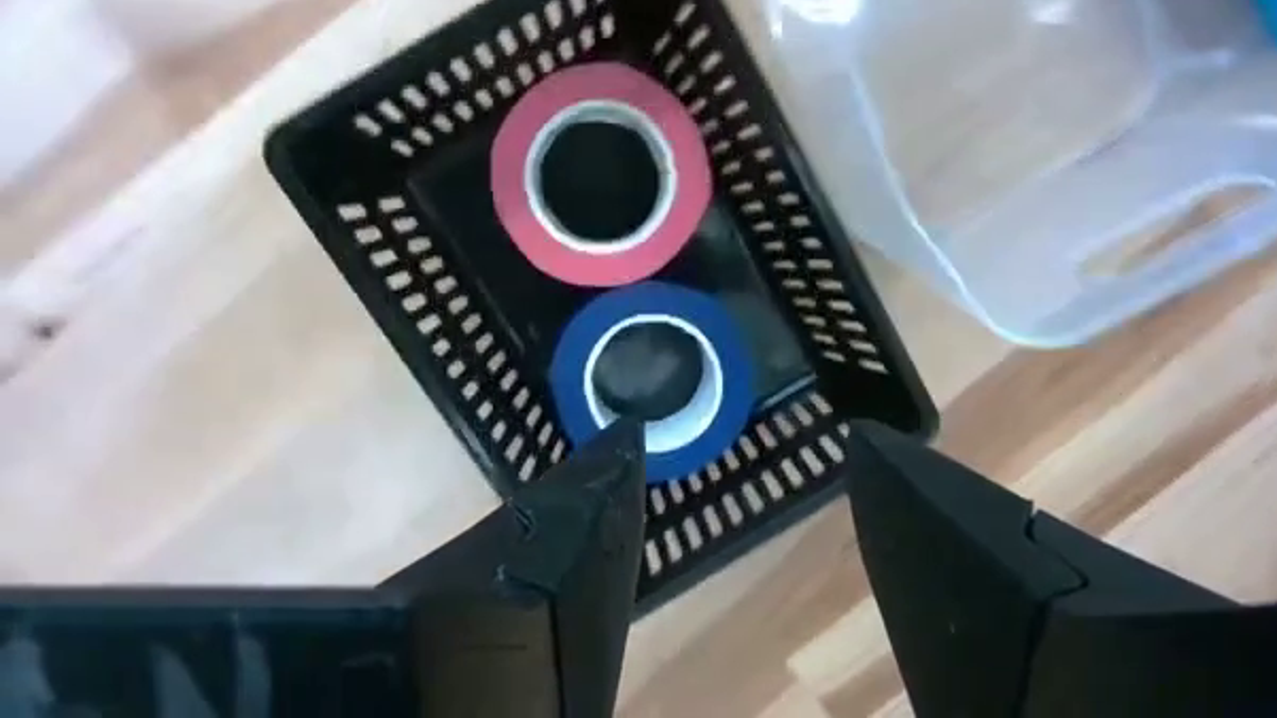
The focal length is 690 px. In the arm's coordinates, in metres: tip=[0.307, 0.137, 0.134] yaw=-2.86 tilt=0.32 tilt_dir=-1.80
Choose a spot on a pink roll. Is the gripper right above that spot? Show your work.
Pink roll: at (598, 92)
Going straight down, the gripper lands at: (659, 377)
Gap right in the picture ~ -0.020 m
Gap up in the picture ~ 0.083 m
Picture right, in the arm's axes = (cos(yaw), sin(yaw)) = (cos(-2.86), sin(-2.86)) = (-0.961, -0.278)
Picture up, in the arm's axes = (-sin(yaw), cos(yaw)) = (0.278, -0.961)
Move = gap right * picture right + gap up * picture up = -0.020 * (-0.961, -0.278) + 0.083 * (0.278, -0.961) = (0.042, -0.074) m
Target = tip + move = (0.307, 0.137) + (0.042, -0.074) = (0.349, 0.063) m
Length of the move = sqrt(0.042**2 + (-0.074)**2) = 0.085 m
Lined up (within 0.02 m)? 0.085 >= 0.02, so no
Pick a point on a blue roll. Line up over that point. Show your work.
Blue roll: at (691, 434)
Going straight down, the gripper lands at: (659, 377)
Gap right in the picture ~ 0.009 m
Gap up in the picture ~ -0.017 m
Picture right, in the arm's axes = (cos(yaw), sin(yaw)) = (cos(-2.86), sin(-2.86)) = (-0.961, -0.278)
Picture up, in the arm's axes = (-sin(yaw), cos(yaw)) = (0.278, -0.961)
Move = gap right * picture right + gap up * picture up = 0.009 * (-0.961, -0.278) + (-0.017) * (0.278, -0.961) = (-0.013, 0.014) m
Target = tip + move = (0.307, 0.137) + (-0.013, 0.014) = (0.294, 0.151) m
Length of the move = sqrt((-0.013)**2 + 0.014**2) = 0.019 m
Already lined up (within 0.02 m)? 0.019 < 0.02, so yes
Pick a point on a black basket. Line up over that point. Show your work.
Black basket: at (375, 156)
Going straight down, the gripper lands at: (659, 377)
Gap right in the picture ~ -0.080 m
Gap up in the picture ~ 0.065 m
Picture right, in the arm's axes = (cos(yaw), sin(yaw)) = (cos(-2.86), sin(-2.86)) = (-0.961, -0.278)
Picture up, in the arm's axes = (-sin(yaw), cos(yaw)) = (0.278, -0.961)
Move = gap right * picture right + gap up * picture up = -0.080 * (-0.961, -0.278) + 0.065 * (0.278, -0.961) = (0.095, -0.040) m
Target = tip + move = (0.307, 0.137) + (0.095, -0.040) = (0.402, 0.097) m
Length of the move = sqrt(0.095**2 + (-0.040)**2) = 0.103 m
Already lined up (within 0.02 m)? 0.103 >= 0.02, so no
